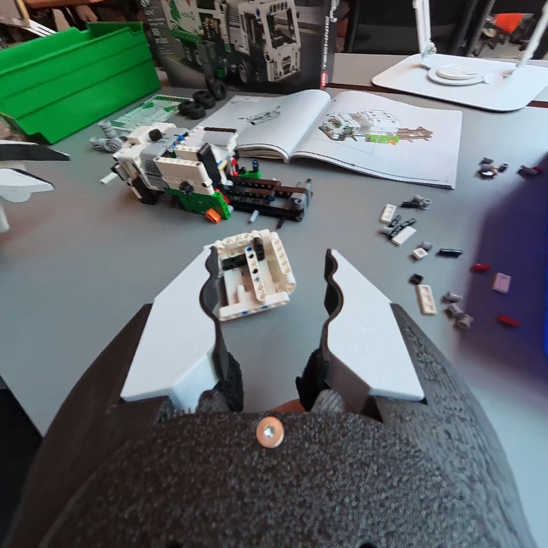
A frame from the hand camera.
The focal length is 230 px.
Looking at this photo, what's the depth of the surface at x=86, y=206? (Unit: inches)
11.8
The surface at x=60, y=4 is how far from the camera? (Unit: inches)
91.2
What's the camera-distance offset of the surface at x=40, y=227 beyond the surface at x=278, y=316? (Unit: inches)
4.0
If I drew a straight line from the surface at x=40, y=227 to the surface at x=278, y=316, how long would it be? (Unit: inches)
12.8
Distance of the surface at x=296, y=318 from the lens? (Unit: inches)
7.2
